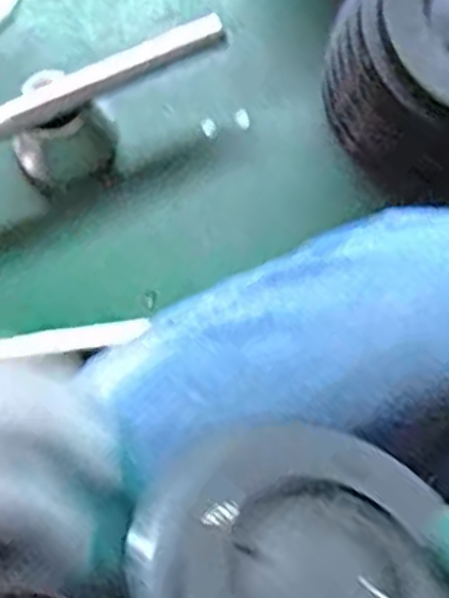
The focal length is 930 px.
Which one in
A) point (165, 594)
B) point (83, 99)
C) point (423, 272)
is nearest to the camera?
point (165, 594)

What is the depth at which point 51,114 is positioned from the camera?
49.0 centimetres

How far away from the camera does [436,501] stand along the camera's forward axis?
0.35 m

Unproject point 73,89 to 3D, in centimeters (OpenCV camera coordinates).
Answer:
(-8.1, -11.2, 48.7)

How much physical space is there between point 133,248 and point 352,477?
23.4 cm

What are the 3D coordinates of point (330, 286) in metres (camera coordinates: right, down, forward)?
(0.047, -0.006, 0.417)

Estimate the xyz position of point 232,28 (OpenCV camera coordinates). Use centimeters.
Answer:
(0.5, -16.8, 56.2)

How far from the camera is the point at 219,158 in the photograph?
545mm

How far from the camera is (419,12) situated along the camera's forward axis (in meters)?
0.44

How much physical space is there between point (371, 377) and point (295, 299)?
0.165 feet

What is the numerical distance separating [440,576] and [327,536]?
0.131 ft

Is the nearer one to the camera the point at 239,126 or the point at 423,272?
the point at 423,272

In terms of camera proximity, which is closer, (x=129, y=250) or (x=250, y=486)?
(x=250, y=486)

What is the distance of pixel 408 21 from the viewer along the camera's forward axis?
0.44 metres

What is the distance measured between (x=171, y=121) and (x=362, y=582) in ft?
1.01

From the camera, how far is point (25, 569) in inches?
16.70

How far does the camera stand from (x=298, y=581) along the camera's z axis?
0.32 metres

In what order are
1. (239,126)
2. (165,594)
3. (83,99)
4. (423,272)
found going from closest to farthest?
1. (165,594)
2. (423,272)
3. (83,99)
4. (239,126)

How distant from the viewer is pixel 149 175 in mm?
548

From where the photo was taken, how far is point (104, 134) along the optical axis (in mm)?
521

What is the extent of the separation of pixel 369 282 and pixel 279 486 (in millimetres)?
110

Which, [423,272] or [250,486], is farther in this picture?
[423,272]

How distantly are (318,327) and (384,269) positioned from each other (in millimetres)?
39
